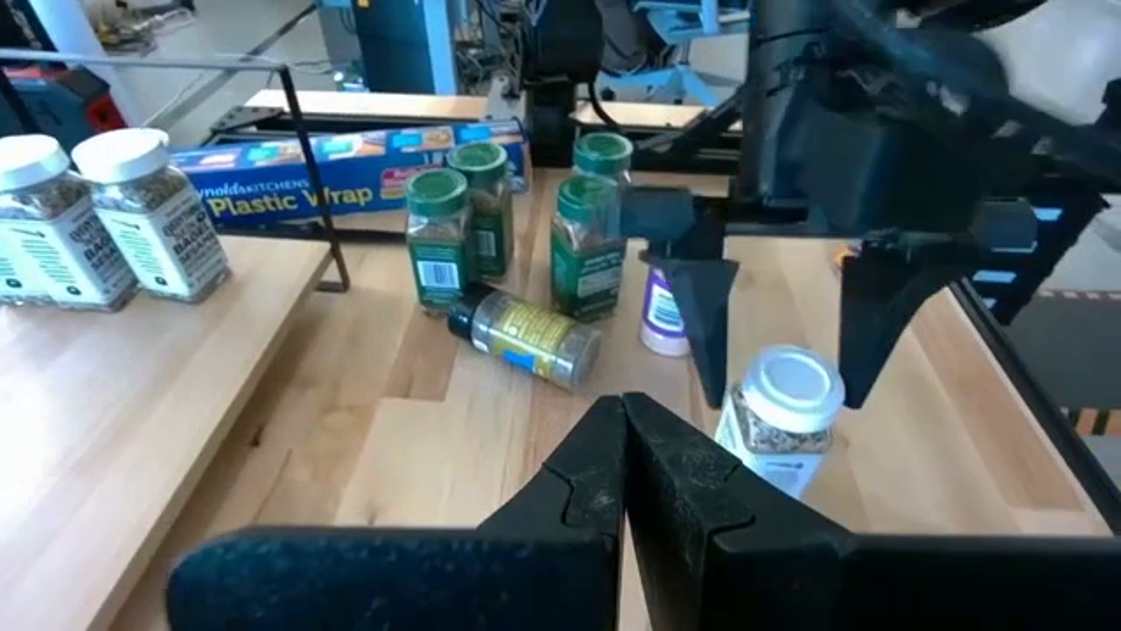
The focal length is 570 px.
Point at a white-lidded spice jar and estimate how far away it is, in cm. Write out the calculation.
Position in the image: (783, 404)
Endpoints: (739, 382), (831, 443)
Apparent size = √((831 − 739)² + (443 − 382)²) = 110 px
Physical size ≈ 5.2 cm
Depth = focal length × physical size / apparent size = 570 × 5.2 / 110 = 26.9 cm
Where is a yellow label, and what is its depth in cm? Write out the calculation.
Position in the image: (528, 335)
Endpoints: (498, 323), (557, 349)
Apparent size = √((557 − 498)² + (349 − 323)²) = 64 px
Physical size ≈ 4.5 cm
Depth = focal length × physical size / apparent size = 570 × 4.5 / 64 = 40.1 cm
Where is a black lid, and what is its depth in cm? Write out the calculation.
Position in the image: (461, 314)
Endpoints: (455, 333), (481, 283)
Apparent size = √((481 − 455)² + (333 − 283)²) = 56 px
Physical size ≈ 4.0 cm
Depth = focal length × physical size / apparent size = 570 × 4.0 / 56 = 40.7 cm
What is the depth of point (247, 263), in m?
0.42
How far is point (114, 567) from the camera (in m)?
0.26
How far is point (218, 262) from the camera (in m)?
0.40
